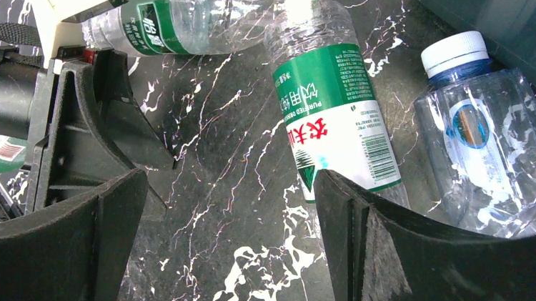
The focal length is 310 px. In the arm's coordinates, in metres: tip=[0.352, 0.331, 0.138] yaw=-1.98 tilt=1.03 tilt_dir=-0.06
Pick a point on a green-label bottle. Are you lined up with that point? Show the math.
Green-label bottle: at (186, 12)
Going straight down, the gripper lands at: (307, 165)
Gap right in the image ≈ -0.074 m
Gap up in the image ≈ 0.121 m
Image right, in the arm's axes = (cos(yaw), sin(yaw)) = (cos(-1.98), sin(-1.98)) = (-0.398, -0.917)
Image up, in the arm's axes = (-sin(yaw), cos(yaw)) = (0.917, -0.398)
Move = gap right × image right + gap up × image up = -0.074 × (-0.398, -0.917) + 0.121 × (0.917, -0.398) = (0.140, 0.020) m
Target = tip + move = (0.352, 0.331) + (0.140, 0.020) = (0.492, 0.351) m
Length of the move = √(0.140² + 0.020²) = 0.141 m
Lined up (within 0.02 m)? 0.141 ≥ 0.02, so no
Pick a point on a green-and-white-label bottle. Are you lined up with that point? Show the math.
Green-and-white-label bottle: at (334, 106)
Going straight down, the gripper lands at: (307, 165)
Gap right in the image ≈ 0.037 m
Gap up in the image ≈ 0.038 m
Image right, in the arm's axes = (cos(yaw), sin(yaw)) = (cos(-1.98), sin(-1.98)) = (-0.398, -0.917)
Image up, in the arm's axes = (-sin(yaw), cos(yaw)) = (0.917, -0.398)
Move = gap right × image right + gap up × image up = 0.037 × (-0.398, -0.917) + 0.038 × (0.917, -0.398) = (0.020, -0.049) m
Target = tip + move = (0.352, 0.331) + (0.020, -0.049) = (0.372, 0.282) m
Length of the move = √(0.020² + (-0.049)²) = 0.053 m
Lined up (within 0.02 m)? 0.053 ≥ 0.02, so no
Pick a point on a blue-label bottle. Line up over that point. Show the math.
Blue-label bottle: at (487, 148)
Going straight down, the gripper lands at: (307, 165)
Gap right in the image ≈ 0.119 m
Gap up in the image ≈ 0.011 m
Image right, in the arm's axes = (cos(yaw), sin(yaw)) = (cos(-1.98), sin(-1.98)) = (-0.398, -0.917)
Image up, in the arm's axes = (-sin(yaw), cos(yaw)) = (0.917, -0.398)
Move = gap right × image right + gap up × image up = 0.119 × (-0.398, -0.917) + 0.011 × (0.917, -0.398) = (-0.037, -0.114) m
Target = tip + move = (0.352, 0.331) + (-0.037, -0.114) = (0.315, 0.217) m
Length of the move = √((-0.037)² + (-0.114)²) = 0.120 m
Lined up to begin with (within 0.02 m)? 0.120 ≥ 0.02, so no
